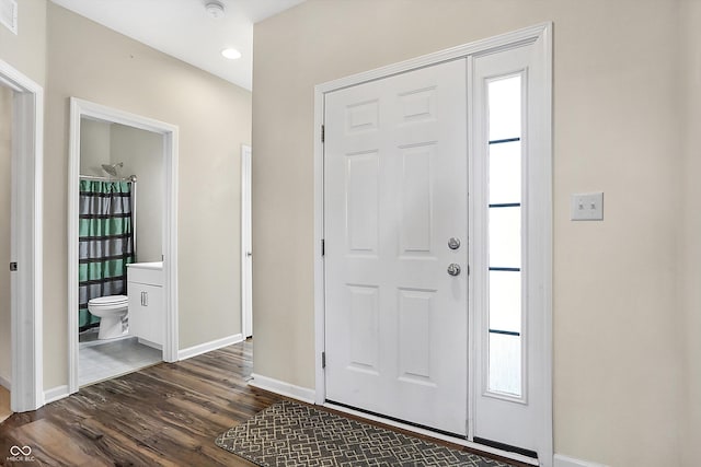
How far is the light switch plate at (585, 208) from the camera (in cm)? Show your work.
Edges: (570, 206), (603, 206)
Actual size ~ 14.3 cm
Size in pixels = 603 - 570 = 33 px
Focal length ~ 380 px
Depth = focal length * actual size / size in pixels = 380 * 14.3 / 33 = 164.7 cm
